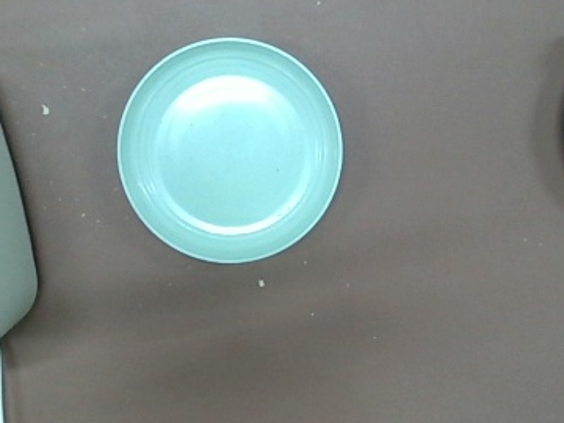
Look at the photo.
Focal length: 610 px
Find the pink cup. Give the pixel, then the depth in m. Not in the image.
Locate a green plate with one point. (x=227, y=149)
